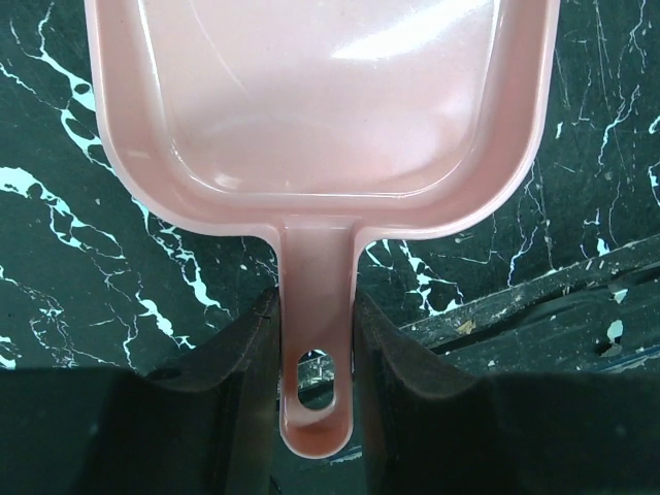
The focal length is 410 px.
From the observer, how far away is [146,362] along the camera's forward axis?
0.26m

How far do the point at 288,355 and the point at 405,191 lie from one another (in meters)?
0.07

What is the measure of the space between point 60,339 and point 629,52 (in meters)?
0.36

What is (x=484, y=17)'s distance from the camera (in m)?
0.14

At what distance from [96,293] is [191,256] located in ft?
0.21

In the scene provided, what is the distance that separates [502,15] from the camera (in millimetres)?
135

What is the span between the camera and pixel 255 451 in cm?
7.8

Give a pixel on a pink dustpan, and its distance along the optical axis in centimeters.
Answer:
[321,103], 14.7 centimeters

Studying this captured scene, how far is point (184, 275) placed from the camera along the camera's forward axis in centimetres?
23.9

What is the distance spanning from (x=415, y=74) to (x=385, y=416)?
0.12 metres

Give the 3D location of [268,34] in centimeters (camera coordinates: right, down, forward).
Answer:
(-1.9, -7.6, 14.0)

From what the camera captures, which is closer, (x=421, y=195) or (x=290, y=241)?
(x=290, y=241)

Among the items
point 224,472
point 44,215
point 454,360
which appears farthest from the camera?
point 454,360

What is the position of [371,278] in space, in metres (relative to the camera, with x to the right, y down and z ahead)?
(0.030, 0.017, 0.249)

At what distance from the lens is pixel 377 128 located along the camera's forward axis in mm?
149

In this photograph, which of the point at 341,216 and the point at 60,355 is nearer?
the point at 341,216

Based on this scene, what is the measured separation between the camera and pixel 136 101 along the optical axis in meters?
0.14

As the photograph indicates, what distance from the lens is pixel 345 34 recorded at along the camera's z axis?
0.463 ft
